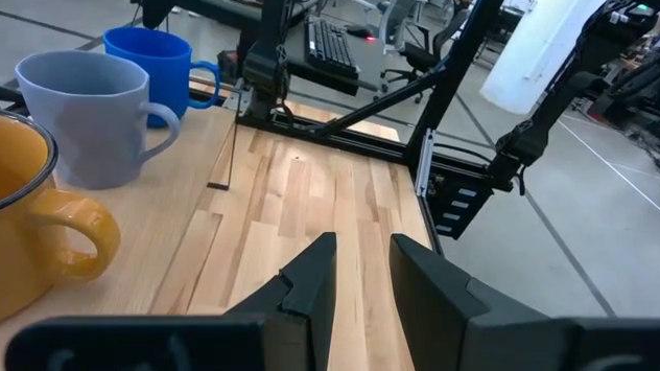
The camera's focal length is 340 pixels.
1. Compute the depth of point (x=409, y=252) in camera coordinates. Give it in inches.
3.5in
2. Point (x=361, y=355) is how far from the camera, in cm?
41.3cm
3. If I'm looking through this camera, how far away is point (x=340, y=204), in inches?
24.8in
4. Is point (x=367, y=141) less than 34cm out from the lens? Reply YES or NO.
NO
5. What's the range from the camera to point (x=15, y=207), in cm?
17.4cm
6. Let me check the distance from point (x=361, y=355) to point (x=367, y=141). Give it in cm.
51.0cm
